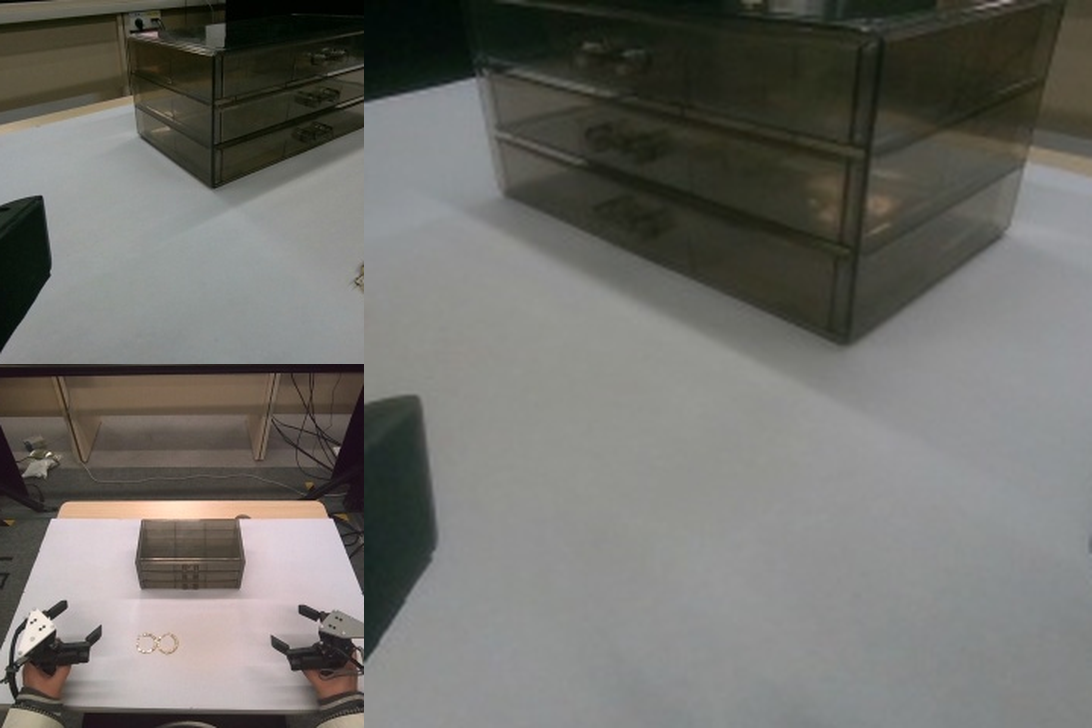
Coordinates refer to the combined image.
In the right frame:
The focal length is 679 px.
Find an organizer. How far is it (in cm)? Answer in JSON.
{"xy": [757, 141], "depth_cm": 23.6}
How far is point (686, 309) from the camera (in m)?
0.275
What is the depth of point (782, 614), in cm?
15.9
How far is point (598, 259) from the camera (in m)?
0.313
